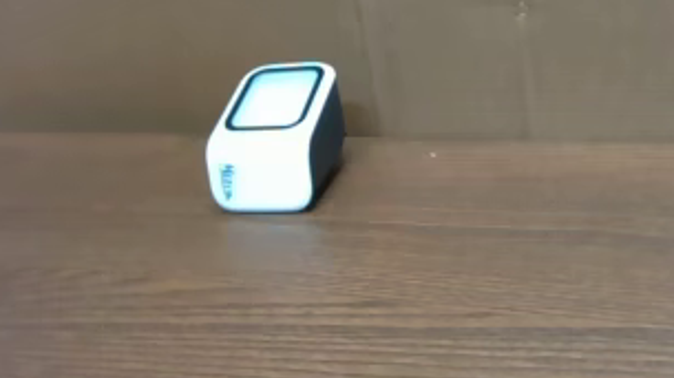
How far into the scene is the spot at x=160, y=337, counting from the camera? No need to be exact.
Answer: roughly 467 mm
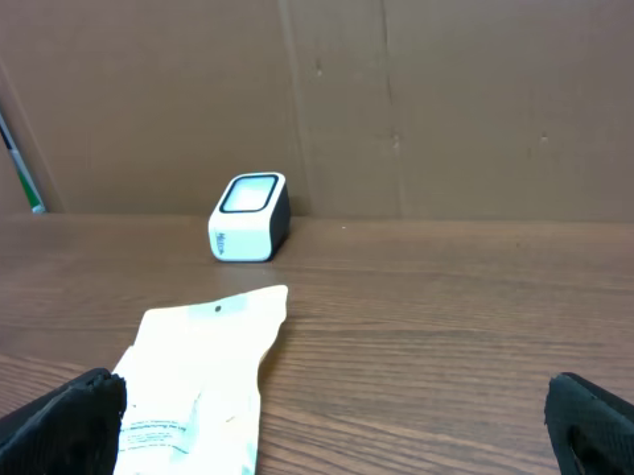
How far into the scene is the spot at x=185, y=356, counting from the camera? No need to be exact.
Answer: roughly 382 mm
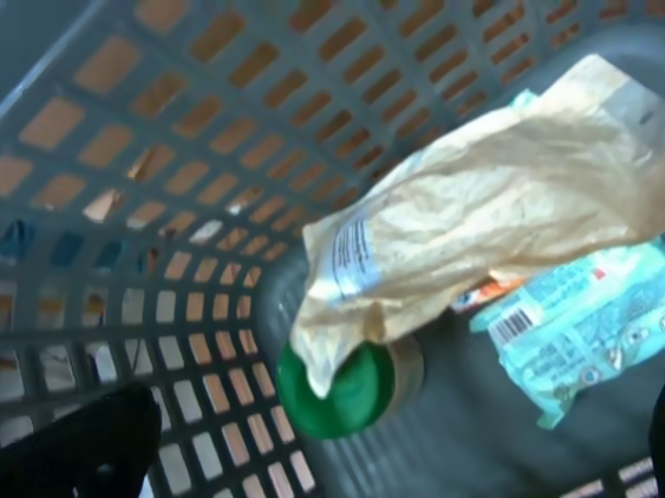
How far into the scene is the spot at x=356, y=57, counting from the camera? No need to be exact.
Answer: roughly 224 mm
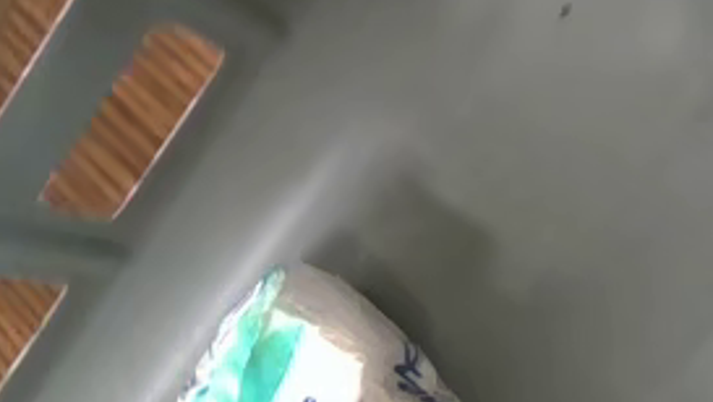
How far into the scene is the spot at x=656, y=84, counting from the camera? No need to be exact.
Answer: roughly 101 mm
